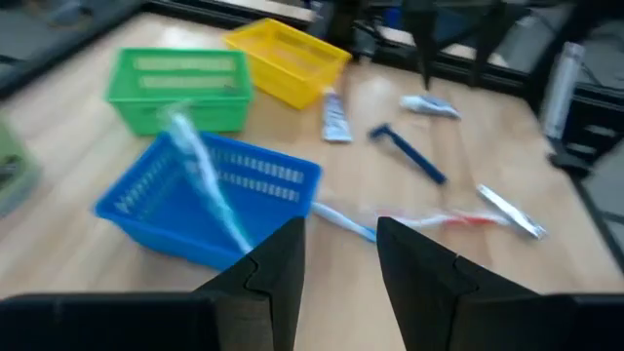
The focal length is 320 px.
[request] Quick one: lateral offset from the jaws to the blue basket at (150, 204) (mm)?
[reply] 160 millimeters left
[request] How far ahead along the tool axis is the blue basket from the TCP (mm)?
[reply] 164 millimeters
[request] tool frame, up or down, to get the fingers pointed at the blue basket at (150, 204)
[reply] down
